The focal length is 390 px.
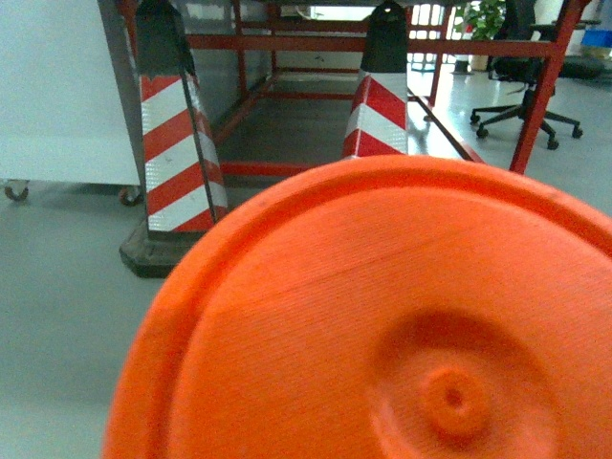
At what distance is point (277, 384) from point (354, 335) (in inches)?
0.78

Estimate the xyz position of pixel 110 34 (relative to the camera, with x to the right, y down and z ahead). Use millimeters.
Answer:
(-598, -599, 1127)

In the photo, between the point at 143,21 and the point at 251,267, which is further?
the point at 143,21

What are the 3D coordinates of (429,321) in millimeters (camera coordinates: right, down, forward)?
(26, 19, 87)

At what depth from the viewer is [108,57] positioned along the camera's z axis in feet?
3.734

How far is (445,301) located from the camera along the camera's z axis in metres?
0.088

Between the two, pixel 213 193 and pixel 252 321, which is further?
pixel 213 193

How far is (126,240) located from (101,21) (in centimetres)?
62.7

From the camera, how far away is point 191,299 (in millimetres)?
95

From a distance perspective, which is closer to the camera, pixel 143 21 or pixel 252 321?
pixel 252 321

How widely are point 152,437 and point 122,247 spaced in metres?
1.126

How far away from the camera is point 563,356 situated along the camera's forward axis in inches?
3.22

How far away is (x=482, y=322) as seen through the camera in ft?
0.279

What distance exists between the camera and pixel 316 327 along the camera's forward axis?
88 millimetres

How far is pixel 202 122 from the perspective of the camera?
3.336 feet

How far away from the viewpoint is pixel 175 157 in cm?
98.6

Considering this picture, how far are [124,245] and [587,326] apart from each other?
117.0cm

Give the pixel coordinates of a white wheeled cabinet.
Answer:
[57, 97]
